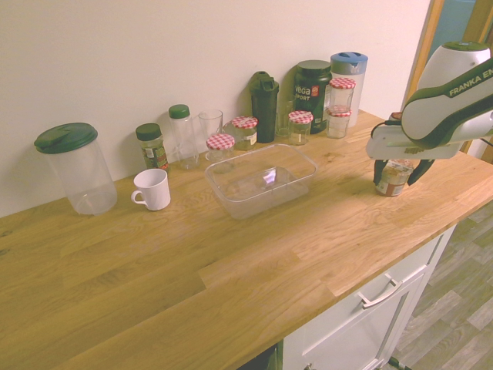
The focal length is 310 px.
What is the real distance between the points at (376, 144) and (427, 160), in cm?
14.7
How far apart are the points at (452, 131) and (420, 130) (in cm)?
4.4
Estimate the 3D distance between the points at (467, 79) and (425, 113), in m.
0.071
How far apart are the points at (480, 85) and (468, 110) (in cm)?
3.5
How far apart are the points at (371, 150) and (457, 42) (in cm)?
24.2
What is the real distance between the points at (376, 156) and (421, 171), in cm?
13.8
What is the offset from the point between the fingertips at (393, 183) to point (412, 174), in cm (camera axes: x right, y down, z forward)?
4.1, -2.1, -1.5
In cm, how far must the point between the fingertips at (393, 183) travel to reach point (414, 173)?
5.3
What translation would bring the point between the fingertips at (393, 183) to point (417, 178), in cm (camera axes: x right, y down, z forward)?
4.5, -1.1, -2.9
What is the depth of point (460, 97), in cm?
42.7
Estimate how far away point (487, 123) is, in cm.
47.7
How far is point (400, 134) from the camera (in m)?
0.642
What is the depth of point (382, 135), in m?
0.644
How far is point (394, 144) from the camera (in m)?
0.664
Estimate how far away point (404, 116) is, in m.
0.515
